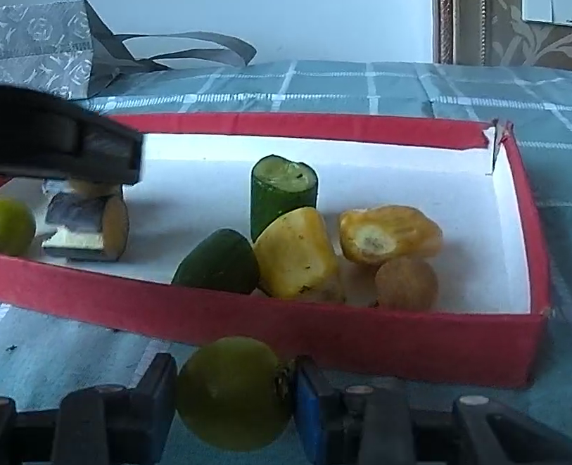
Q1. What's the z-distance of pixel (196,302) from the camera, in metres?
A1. About 0.186 metres.

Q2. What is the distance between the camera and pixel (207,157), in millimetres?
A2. About 363 millimetres.

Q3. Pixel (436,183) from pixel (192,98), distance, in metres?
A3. About 0.285 metres.

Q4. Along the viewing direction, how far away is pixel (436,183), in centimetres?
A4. About 31.5 centimetres.

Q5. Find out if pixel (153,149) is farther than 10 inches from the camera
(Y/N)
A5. Y.

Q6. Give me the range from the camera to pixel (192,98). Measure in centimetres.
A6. About 50.6 centimetres.

